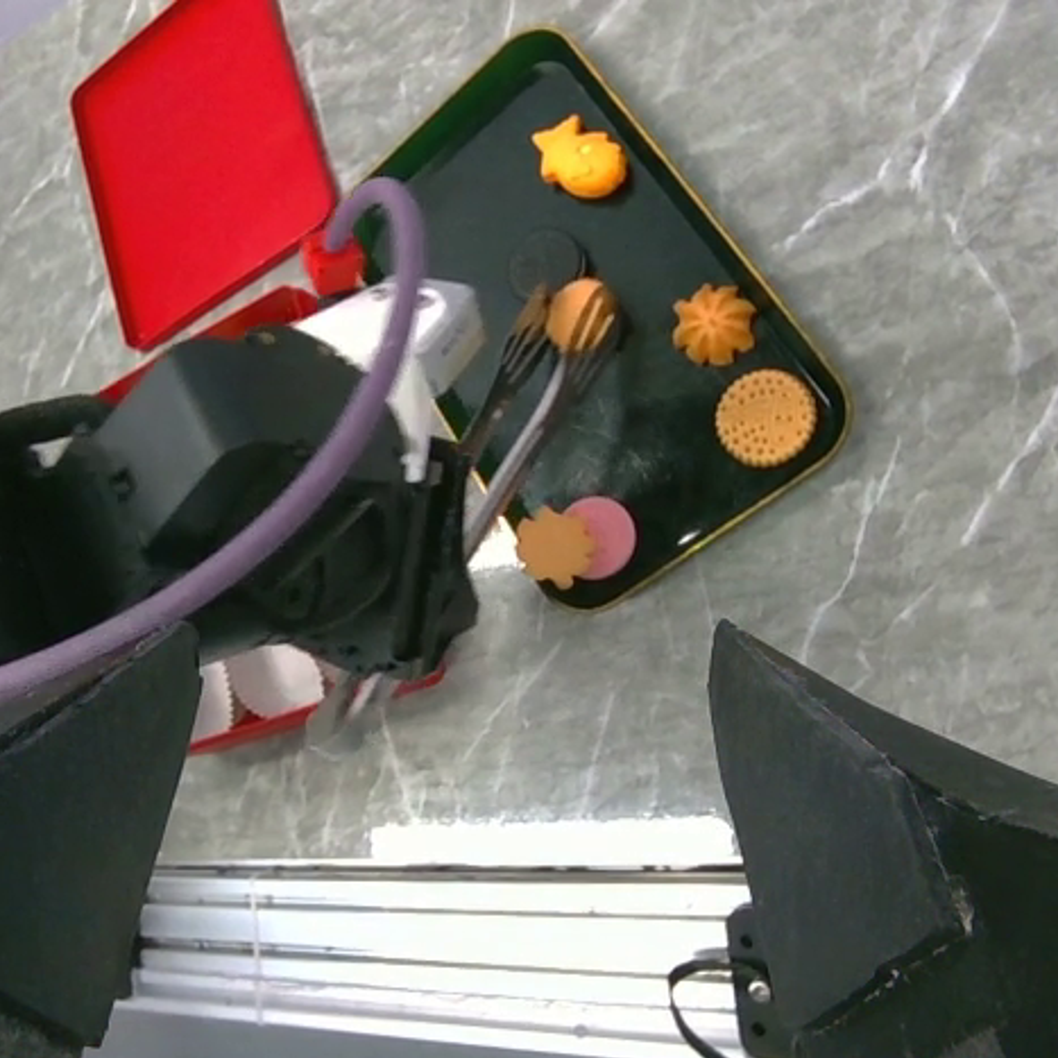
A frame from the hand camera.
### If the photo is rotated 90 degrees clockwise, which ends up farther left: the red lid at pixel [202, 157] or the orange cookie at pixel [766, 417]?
the orange cookie

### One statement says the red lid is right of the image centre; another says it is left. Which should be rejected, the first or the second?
the first

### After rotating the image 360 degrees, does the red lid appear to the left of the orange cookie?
yes

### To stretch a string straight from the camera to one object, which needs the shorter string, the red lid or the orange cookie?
the orange cookie

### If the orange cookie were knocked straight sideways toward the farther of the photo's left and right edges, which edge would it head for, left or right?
left

